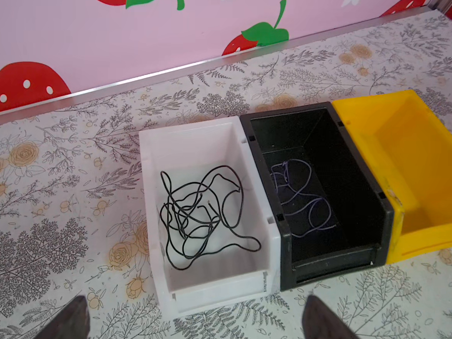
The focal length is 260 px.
Of the left or right border of the picture, which does the black bin at (337,266) sit away from?
=> left
If the wrist turned the camera toward the black bin at (337,266), would it be turning right or left?
=> right
